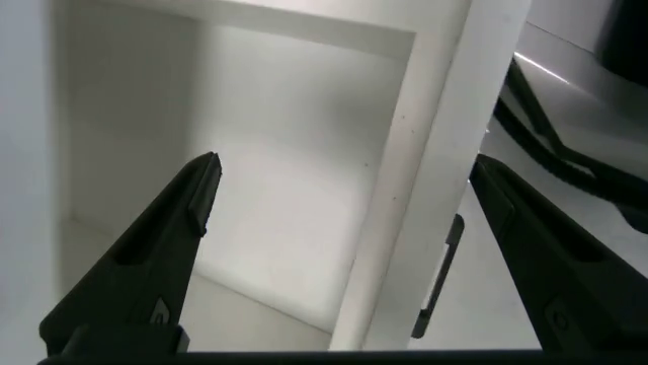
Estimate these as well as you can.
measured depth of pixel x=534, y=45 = 15.2 in
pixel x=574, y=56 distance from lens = 15.0 in
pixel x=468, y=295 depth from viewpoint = 25.9 in
